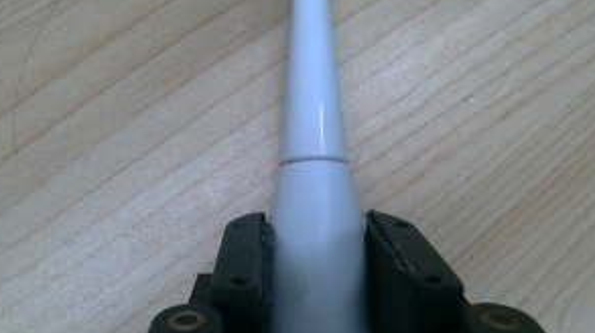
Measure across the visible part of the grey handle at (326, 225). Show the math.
True span ≈ 1.8 cm
Edge pixels: (273, 225), (362, 225)
Apparent span = 362 - 273 = 89 px
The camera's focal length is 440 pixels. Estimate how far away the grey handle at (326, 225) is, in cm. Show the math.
Distance = focal length · true span / apparent span = 440 · 1.8 / 89 = 8.9 cm
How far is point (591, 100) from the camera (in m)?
0.117
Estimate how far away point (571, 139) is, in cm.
11.6
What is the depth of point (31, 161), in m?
0.112
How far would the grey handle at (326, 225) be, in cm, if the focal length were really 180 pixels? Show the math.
Distance = focal length · true span / apparent span = 180 · 1.8 / 89 = 3.6 cm
